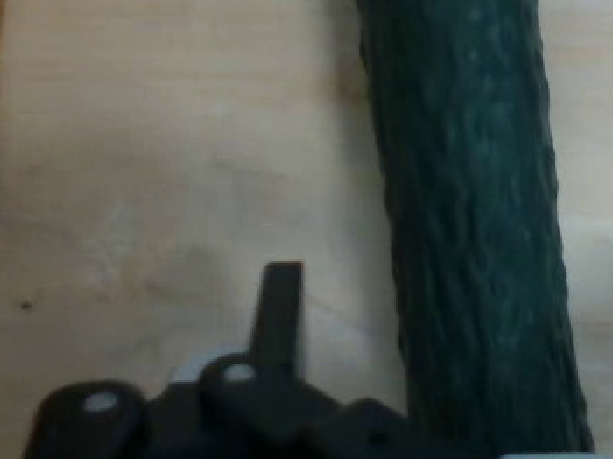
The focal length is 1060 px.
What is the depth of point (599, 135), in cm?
24.0
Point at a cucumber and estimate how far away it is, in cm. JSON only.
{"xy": [452, 100], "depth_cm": 20.6}
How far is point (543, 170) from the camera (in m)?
0.21
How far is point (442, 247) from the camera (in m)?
0.20
